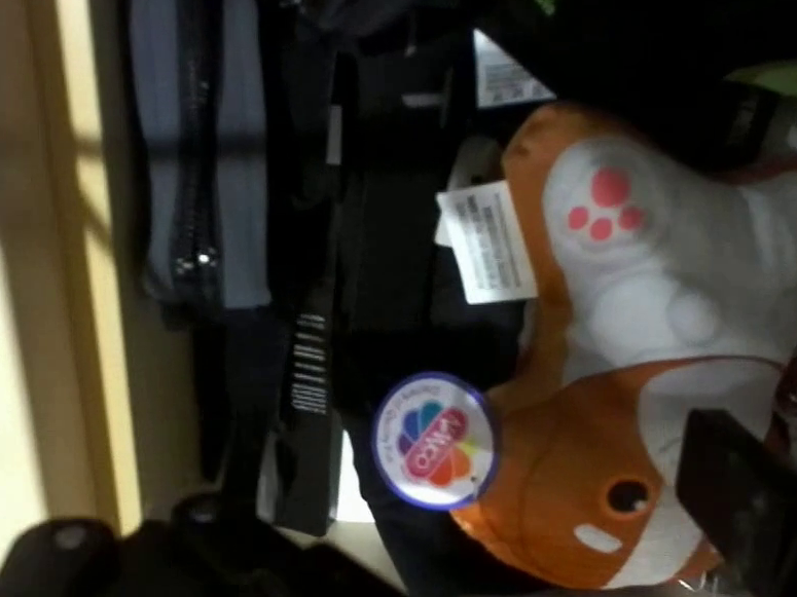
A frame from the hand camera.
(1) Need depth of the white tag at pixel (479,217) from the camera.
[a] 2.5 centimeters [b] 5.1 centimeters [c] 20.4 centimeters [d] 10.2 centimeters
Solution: c
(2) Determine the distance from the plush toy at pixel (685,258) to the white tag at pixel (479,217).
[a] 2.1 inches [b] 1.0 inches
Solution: a
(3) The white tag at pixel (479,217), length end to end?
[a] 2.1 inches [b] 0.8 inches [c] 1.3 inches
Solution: c
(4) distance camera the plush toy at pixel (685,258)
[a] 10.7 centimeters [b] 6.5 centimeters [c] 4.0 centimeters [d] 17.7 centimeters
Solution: d
